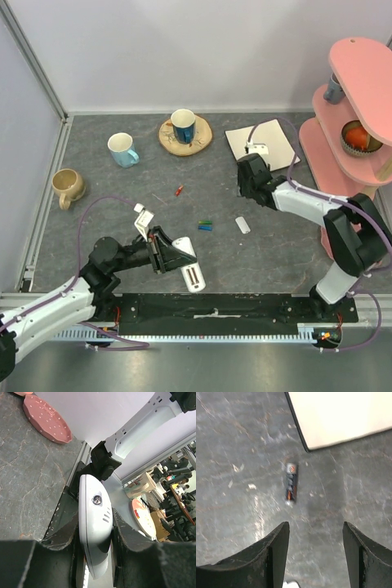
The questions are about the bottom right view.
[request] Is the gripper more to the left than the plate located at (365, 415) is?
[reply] Yes
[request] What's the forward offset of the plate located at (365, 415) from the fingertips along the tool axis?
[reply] Approx. 93 mm
